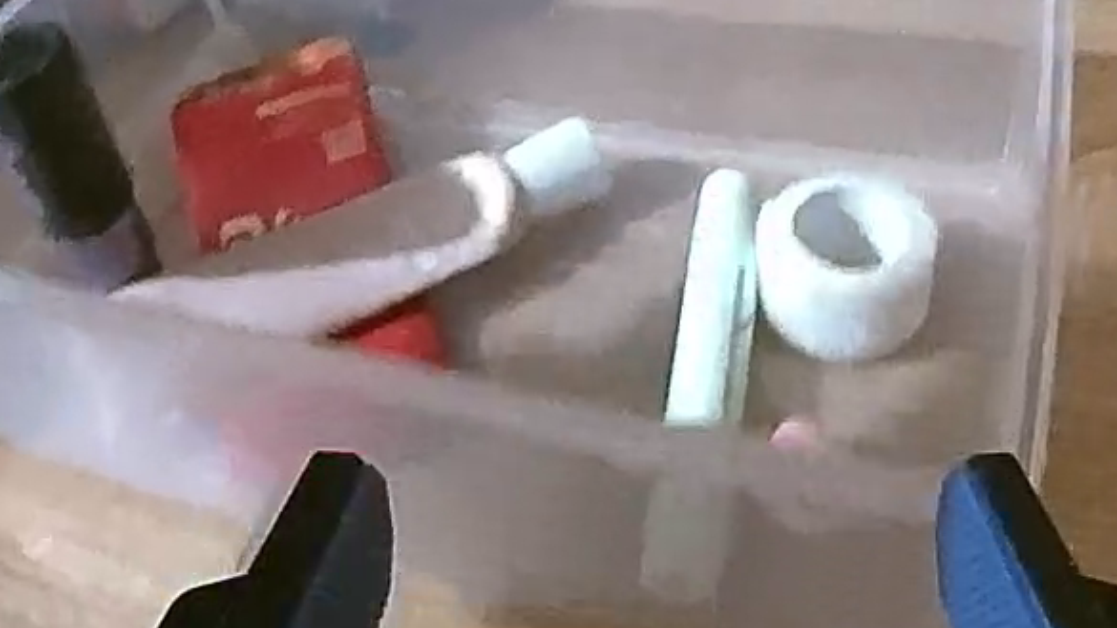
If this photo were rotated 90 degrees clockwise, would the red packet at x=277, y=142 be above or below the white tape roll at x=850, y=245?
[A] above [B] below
[A] above
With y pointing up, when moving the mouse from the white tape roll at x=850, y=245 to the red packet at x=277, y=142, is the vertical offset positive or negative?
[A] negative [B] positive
[B] positive
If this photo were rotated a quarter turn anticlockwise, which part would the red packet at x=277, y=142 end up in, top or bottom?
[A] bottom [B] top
[A] bottom
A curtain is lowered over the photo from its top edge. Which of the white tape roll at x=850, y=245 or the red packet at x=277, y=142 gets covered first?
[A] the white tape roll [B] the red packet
[B] the red packet
